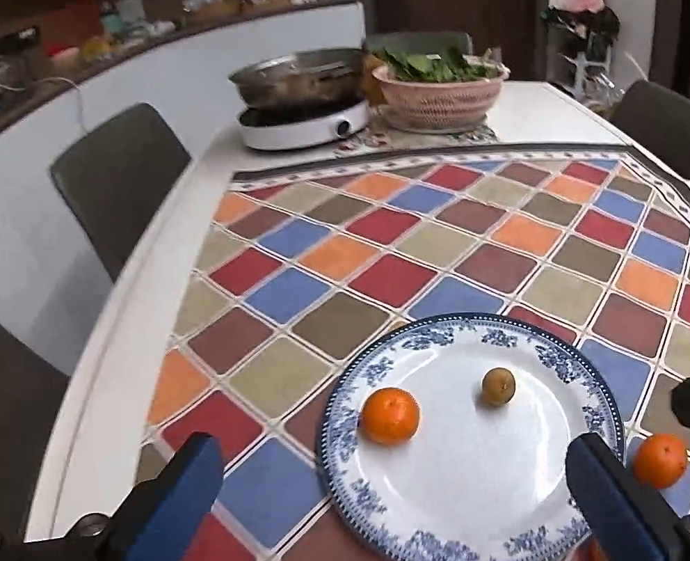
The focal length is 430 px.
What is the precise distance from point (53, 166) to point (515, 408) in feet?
2.62

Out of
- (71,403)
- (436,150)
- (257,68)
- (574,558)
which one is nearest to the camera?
(574,558)

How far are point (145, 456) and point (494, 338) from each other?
30.9 centimetres

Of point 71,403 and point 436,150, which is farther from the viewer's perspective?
point 436,150

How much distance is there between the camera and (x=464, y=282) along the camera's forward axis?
41.1 cm

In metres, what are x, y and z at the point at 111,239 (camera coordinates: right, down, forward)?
(-0.436, -0.082, 0.712)

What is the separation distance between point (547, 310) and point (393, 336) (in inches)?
5.89

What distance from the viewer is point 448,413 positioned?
29.7 cm

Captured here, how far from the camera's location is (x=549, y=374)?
11.93 inches

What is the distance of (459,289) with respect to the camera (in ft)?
1.33

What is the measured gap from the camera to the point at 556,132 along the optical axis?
0.71m

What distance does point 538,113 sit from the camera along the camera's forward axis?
2.648 feet

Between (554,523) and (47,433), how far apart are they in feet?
2.54

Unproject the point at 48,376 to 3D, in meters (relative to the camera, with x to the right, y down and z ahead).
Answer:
(-0.559, 0.160, 0.643)

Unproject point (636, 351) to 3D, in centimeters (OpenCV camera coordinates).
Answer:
(25.6, 5.9, 31.0)

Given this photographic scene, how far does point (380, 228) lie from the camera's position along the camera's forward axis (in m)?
0.51

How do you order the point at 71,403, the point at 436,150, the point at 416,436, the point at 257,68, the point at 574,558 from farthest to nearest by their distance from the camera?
the point at 257,68, the point at 436,150, the point at 71,403, the point at 416,436, the point at 574,558

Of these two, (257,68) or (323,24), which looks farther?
(323,24)

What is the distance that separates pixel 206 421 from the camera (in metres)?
0.33

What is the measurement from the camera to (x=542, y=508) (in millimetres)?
224

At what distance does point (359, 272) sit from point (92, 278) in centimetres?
99.8

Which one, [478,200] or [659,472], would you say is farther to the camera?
[478,200]

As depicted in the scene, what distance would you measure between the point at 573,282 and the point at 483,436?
8.10 inches
